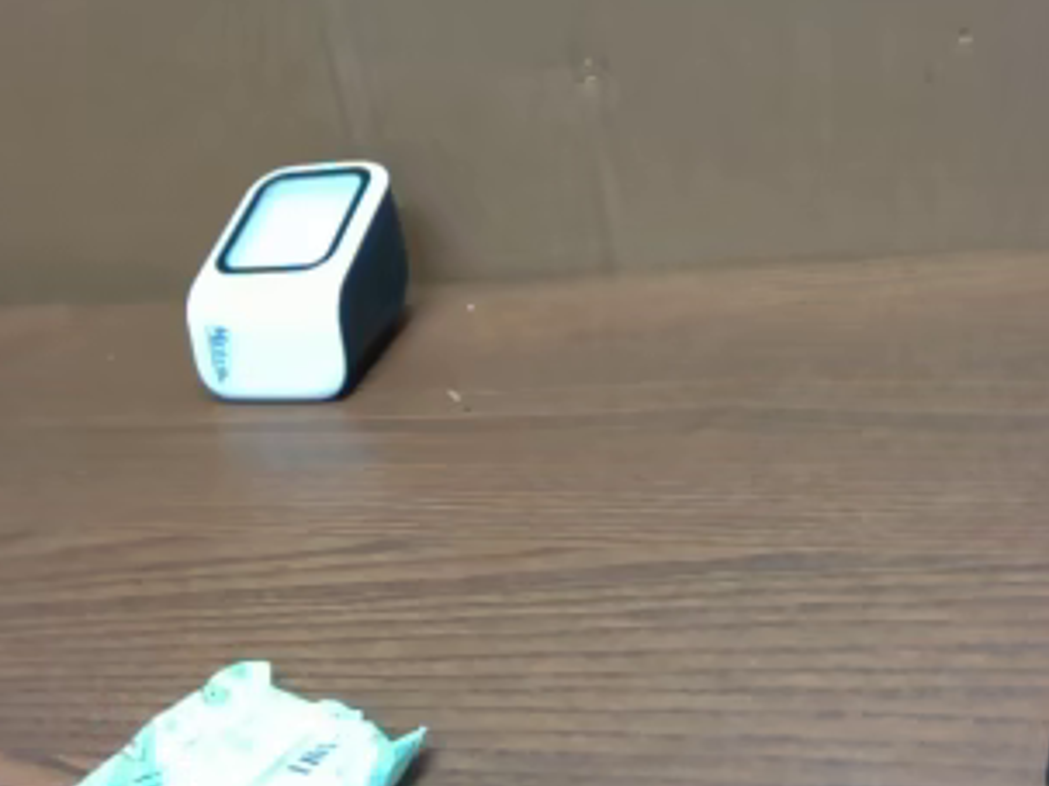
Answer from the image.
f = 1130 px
Checking: how far is the small white box-shaped scanner at (296, 306) from my camera right now? Answer in a sentence.
=> Measured from the camera, the small white box-shaped scanner at (296, 306) is 56.1 centimetres away.
How wide is the small white box-shaped scanner at (296, 306), so I know how far to open the claw? Answer in a sentence.
=> Width-wise, the small white box-shaped scanner at (296, 306) comes in at 11.3 centimetres.
